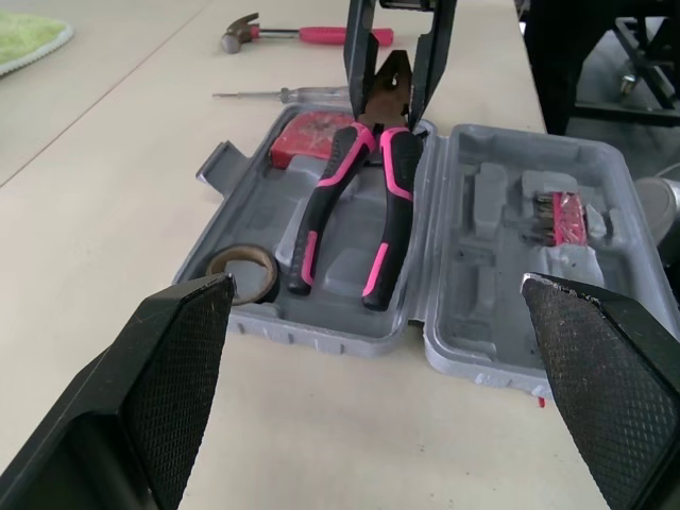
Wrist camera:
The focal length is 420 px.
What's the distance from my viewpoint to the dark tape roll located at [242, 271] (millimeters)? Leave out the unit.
230
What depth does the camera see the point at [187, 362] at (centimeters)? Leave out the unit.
7.4
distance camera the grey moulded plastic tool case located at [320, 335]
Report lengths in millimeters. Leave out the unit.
193
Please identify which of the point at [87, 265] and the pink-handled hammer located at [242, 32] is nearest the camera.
point at [87, 265]
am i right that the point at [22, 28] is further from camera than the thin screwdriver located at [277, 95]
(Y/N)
Y
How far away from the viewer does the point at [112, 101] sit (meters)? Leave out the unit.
0.369
